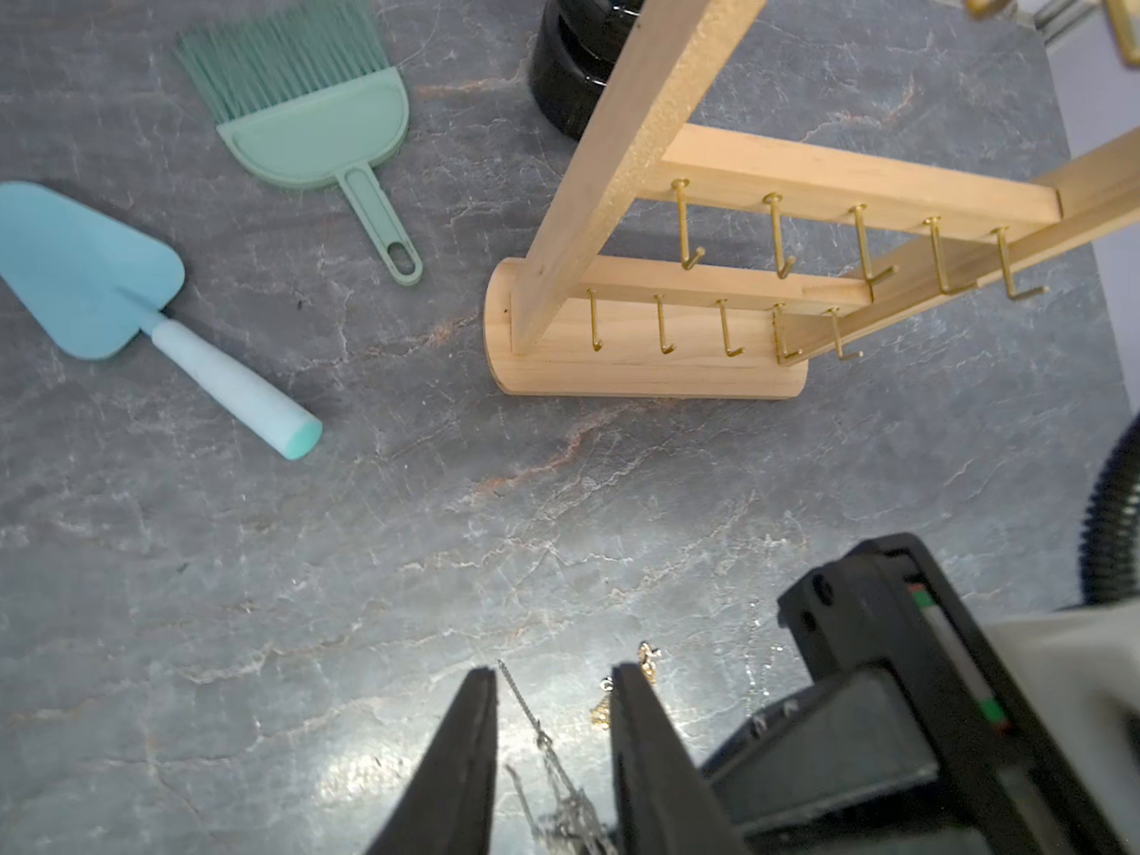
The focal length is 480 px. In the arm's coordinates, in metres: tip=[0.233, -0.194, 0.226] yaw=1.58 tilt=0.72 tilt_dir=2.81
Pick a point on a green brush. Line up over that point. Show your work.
Green brush: pixel (298, 78)
Where the gripper would land: (447, 581)
Offset right in the picture ≈ -0.108 m
Offset up in the picture ≈ 0.301 m
Picture right, in the arm's axes = (cos(yaw), sin(yaw)) = (cos(1.58), sin(1.58)) = (-0.009, 1.000)
Picture up, in the arm's axes = (-sin(yaw), cos(yaw)) = (-1.000, -0.009)
Move = offset right · picture right + offset up · picture up = -0.108 · (-0.009, 1.000) + 0.301 · (-1.000, -0.009) = (-0.300, -0.111) m
New position = tip + move = (0.233, -0.194) + (-0.300, -0.111) = (-0.067, -0.305) m
Length of the move = √((-0.300)² + (-0.111)²) = 0.320 m
Lined up before moving (within 0.02 m)? 0.320 ≥ 0.02, so no
